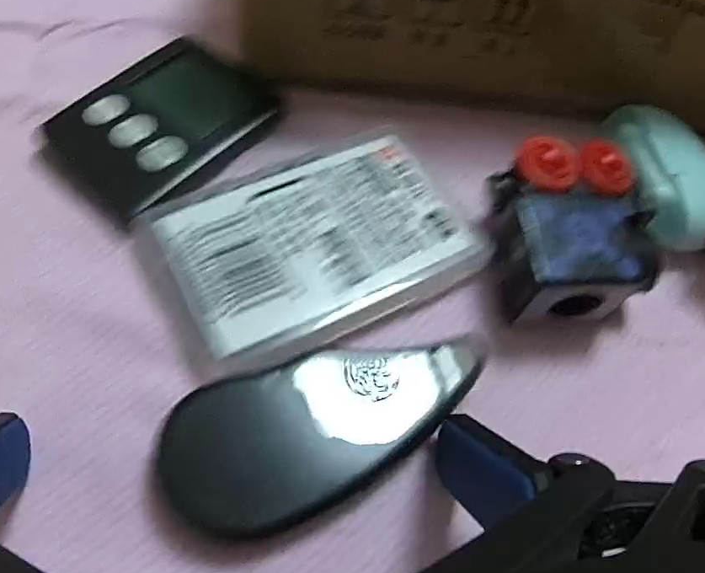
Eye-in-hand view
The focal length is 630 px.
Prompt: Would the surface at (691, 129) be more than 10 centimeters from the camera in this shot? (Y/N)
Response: Y

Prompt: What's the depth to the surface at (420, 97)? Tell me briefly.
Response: Estimated at 22.2 centimeters.

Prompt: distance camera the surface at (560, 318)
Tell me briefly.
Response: Roughly 18.5 centimeters from the viewpoint.

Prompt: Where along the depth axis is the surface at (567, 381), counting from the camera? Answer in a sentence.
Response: It's about 17.6 centimeters away.

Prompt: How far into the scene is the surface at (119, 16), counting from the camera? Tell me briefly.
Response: About 22.3 centimeters from the camera.

